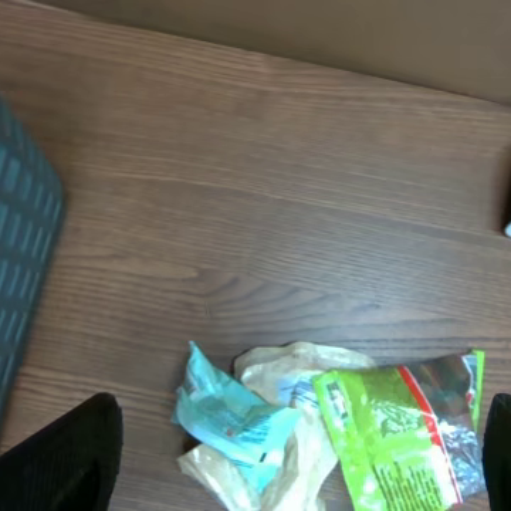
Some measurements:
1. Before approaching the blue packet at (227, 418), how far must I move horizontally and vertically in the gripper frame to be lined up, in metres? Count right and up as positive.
[-0.057, -0.212]
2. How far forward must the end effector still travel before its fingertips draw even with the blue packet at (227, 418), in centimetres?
21.0
